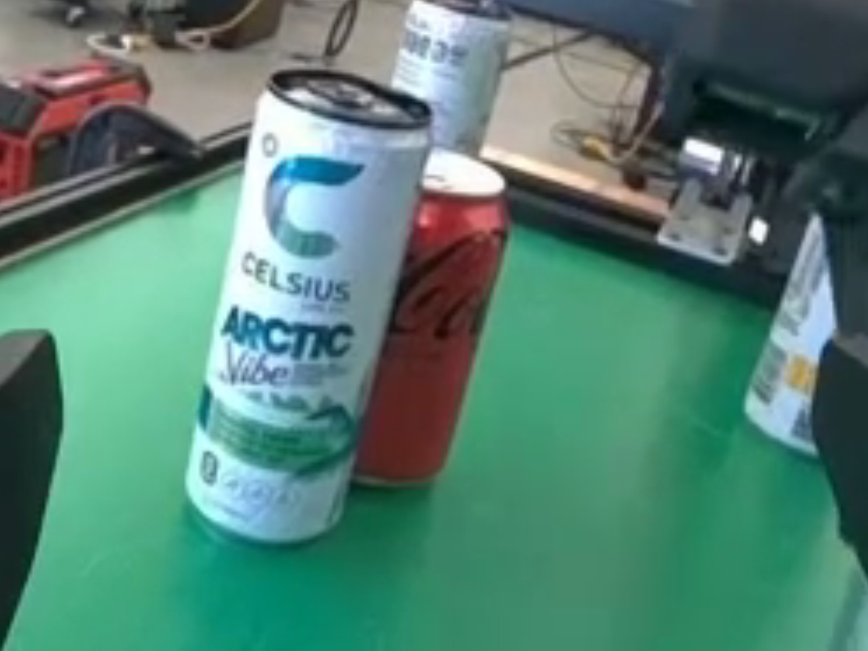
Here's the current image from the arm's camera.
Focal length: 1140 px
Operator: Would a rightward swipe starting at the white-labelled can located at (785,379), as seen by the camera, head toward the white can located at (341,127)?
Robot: no
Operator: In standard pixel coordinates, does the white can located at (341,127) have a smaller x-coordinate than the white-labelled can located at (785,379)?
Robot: yes
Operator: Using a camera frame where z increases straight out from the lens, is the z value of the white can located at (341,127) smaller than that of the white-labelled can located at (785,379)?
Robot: yes
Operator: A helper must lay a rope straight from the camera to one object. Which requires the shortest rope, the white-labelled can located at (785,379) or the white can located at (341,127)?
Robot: the white can
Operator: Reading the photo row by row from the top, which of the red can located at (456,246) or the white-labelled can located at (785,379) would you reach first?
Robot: the red can
